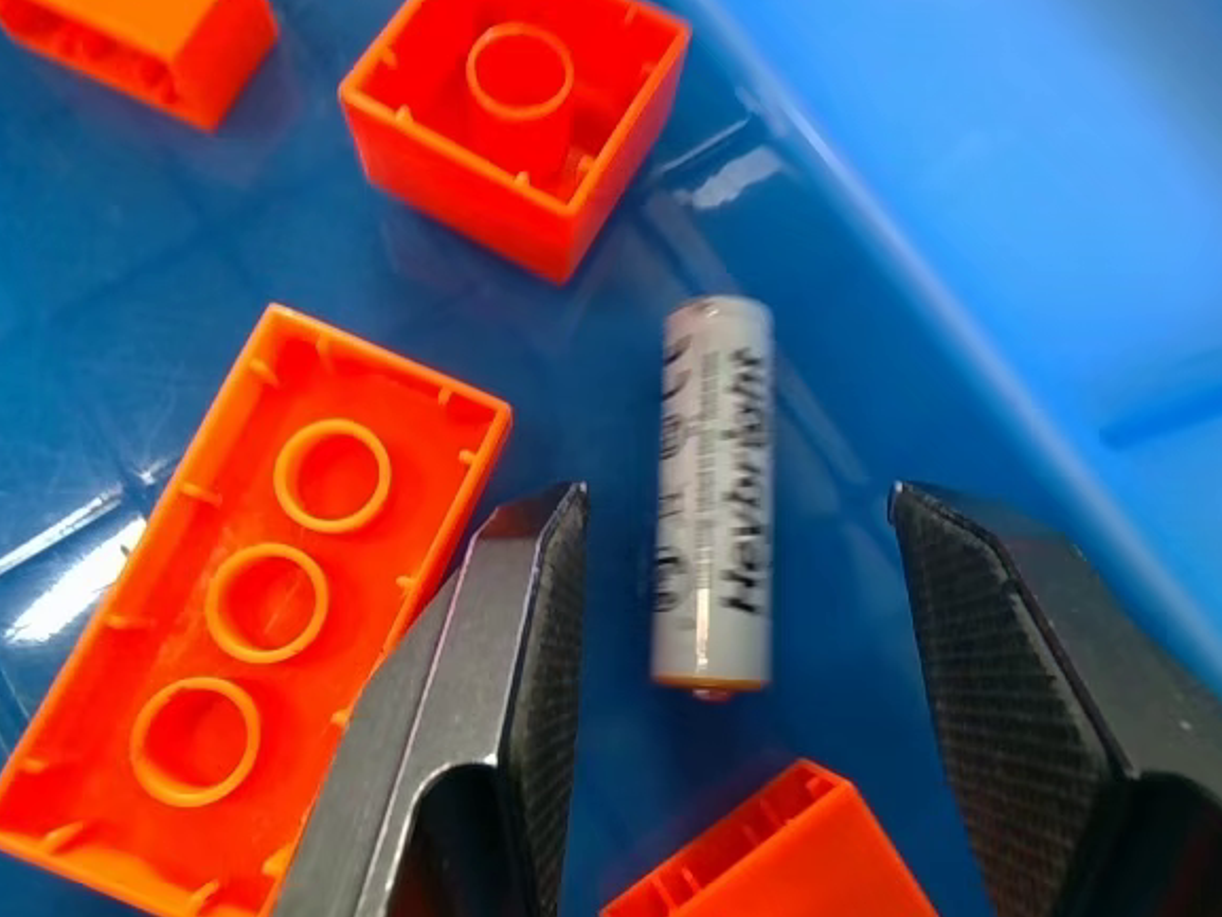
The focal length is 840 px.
The battery is approximately 0.014 m in width.
In real life, the battery is about 0.051 m long.
The depth of the battery is 0.103 m.
